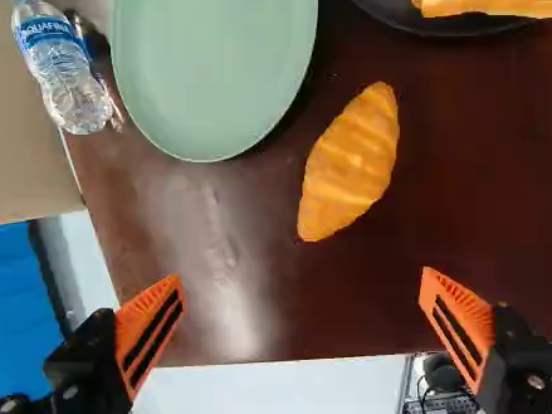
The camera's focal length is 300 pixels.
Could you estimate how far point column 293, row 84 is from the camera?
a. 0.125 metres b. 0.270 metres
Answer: b. 0.270 metres
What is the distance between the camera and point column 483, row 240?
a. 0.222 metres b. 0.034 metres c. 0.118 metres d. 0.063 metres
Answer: a. 0.222 metres
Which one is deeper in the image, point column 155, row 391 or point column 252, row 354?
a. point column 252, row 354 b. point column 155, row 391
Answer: b. point column 155, row 391
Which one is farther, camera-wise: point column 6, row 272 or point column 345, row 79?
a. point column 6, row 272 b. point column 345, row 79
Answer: a. point column 6, row 272
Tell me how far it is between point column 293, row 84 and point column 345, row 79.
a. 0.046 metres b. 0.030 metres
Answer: a. 0.046 metres
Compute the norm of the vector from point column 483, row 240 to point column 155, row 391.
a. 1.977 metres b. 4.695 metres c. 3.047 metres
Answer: a. 1.977 metres
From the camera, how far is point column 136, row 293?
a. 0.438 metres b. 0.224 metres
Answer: a. 0.438 metres
